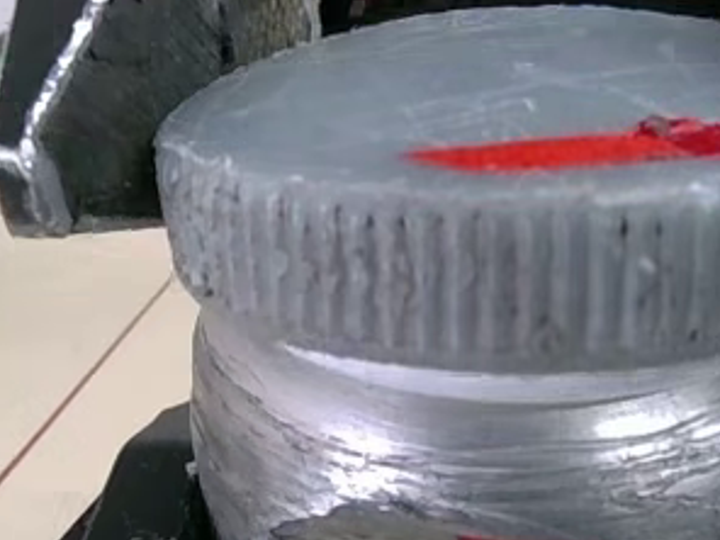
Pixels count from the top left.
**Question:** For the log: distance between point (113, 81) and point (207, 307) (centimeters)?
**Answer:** 1.5 centimeters.

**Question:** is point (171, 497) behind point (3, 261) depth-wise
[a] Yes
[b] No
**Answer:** b

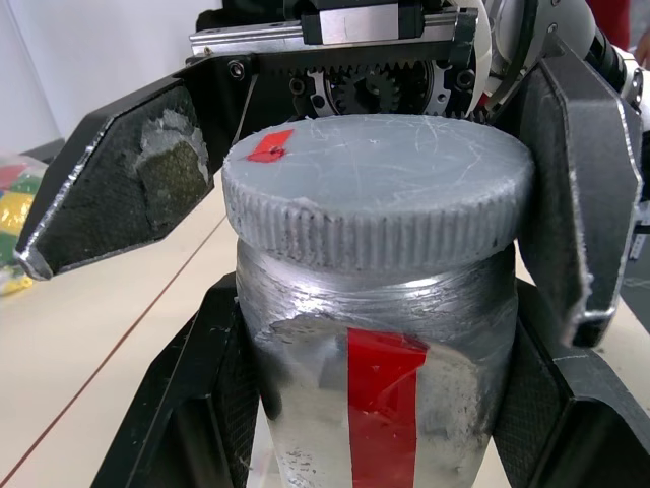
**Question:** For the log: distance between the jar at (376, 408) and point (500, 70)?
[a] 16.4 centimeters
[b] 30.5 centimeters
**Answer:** a

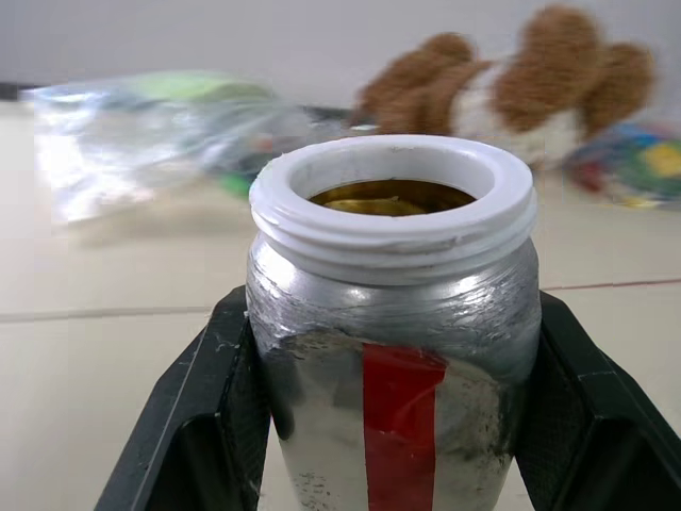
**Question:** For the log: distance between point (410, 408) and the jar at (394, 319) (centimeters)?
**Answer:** 1.5 centimeters.

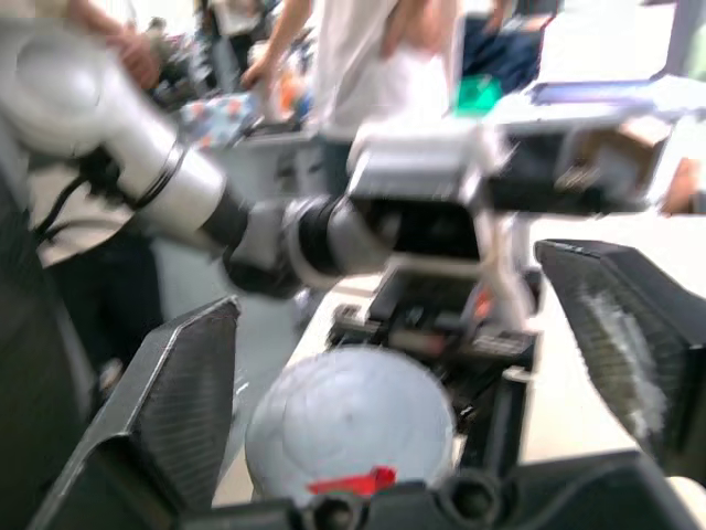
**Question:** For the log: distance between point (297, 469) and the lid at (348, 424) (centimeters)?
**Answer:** 1.5 centimeters.

